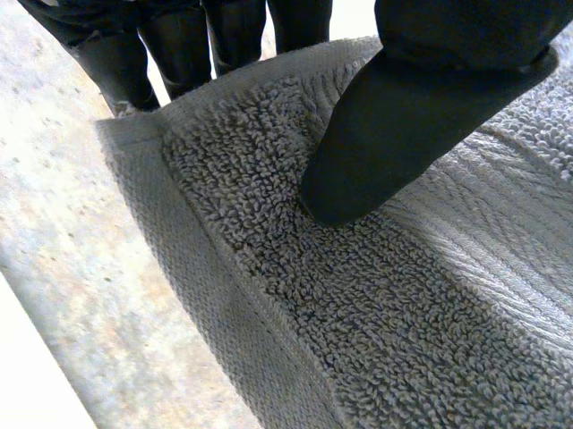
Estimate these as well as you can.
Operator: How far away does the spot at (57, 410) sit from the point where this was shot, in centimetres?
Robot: Depth: 47.3 centimetres.
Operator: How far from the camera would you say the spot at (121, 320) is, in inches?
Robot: The camera is 21.9 inches from the spot at (121, 320).
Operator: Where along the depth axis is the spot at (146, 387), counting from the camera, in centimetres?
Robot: It's roughly 55.1 centimetres from the lens.
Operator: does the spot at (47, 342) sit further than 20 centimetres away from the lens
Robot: yes
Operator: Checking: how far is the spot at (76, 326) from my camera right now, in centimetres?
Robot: 54.5 centimetres, roughly.
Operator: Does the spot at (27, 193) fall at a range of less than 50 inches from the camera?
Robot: yes
